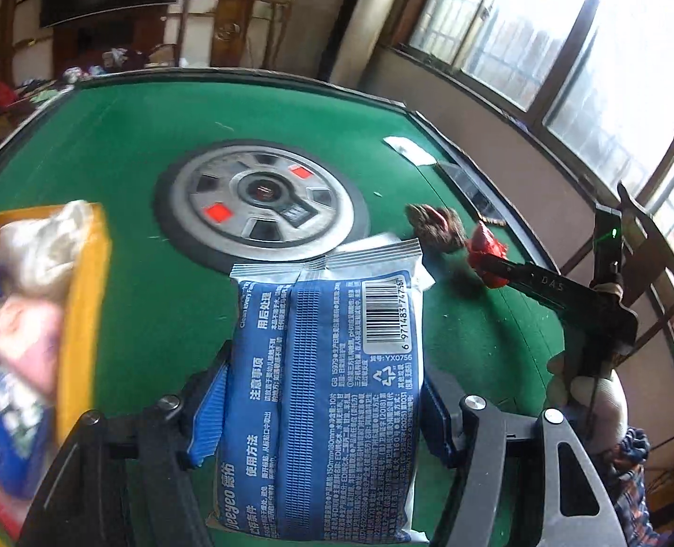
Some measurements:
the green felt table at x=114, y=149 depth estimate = 25.3cm.
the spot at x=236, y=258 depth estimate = 22.0cm.
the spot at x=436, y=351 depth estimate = 22.7cm.
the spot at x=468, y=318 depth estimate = 26.3cm.
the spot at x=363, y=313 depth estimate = 10.2cm.
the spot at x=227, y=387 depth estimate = 9.2cm.
